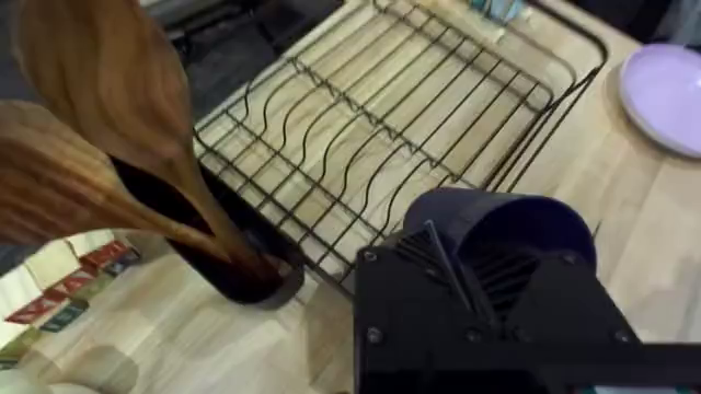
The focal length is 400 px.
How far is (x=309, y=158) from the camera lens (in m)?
0.441

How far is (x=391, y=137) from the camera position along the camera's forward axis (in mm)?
465

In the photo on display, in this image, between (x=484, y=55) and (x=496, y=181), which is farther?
(x=484, y=55)

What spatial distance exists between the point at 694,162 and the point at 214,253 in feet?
1.903

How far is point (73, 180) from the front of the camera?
0.212 metres

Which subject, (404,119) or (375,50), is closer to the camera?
(404,119)

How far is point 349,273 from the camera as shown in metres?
0.388

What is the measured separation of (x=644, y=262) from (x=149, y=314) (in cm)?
50.6

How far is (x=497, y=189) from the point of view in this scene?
45.1cm

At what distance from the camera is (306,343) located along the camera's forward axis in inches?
14.15

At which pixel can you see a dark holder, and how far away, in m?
(246, 274), 0.293 m

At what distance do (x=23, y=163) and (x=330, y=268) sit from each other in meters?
0.254

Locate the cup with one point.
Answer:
(515, 224)

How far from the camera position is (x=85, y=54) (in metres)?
0.192

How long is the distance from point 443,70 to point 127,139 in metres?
0.413

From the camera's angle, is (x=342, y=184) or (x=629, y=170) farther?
(x=629, y=170)

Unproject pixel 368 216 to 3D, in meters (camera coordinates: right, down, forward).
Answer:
(0.022, 0.016, 0.418)

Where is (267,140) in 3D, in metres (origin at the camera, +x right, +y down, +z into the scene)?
(-0.089, -0.067, 0.444)

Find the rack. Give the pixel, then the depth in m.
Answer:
[405, 109], 0.485 m

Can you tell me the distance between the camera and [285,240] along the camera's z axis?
0.272 metres
